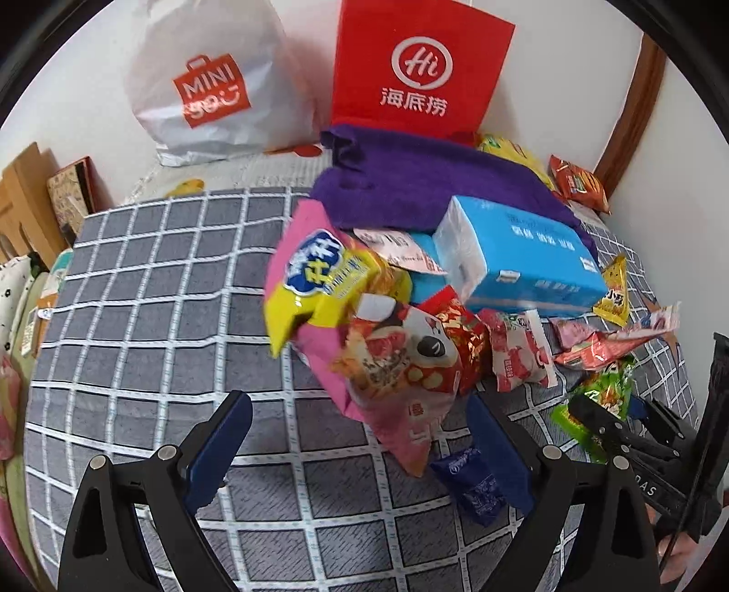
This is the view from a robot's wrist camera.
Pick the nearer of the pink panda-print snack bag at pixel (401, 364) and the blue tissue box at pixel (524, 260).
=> The pink panda-print snack bag.
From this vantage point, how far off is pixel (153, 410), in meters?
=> Approx. 0.13 metres.
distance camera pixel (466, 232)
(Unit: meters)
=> Approx. 0.19 metres.
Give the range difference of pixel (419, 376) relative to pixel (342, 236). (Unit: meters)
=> Approx. -0.04 metres.
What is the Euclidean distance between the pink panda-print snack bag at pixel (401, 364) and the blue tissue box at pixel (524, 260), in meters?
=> Approx. 0.13 metres.
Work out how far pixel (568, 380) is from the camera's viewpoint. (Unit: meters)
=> Approx. 0.18 metres.
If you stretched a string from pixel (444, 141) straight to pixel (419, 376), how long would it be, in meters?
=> Approx. 0.38 metres.
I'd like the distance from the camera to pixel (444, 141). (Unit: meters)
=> Approx. 0.35 metres.
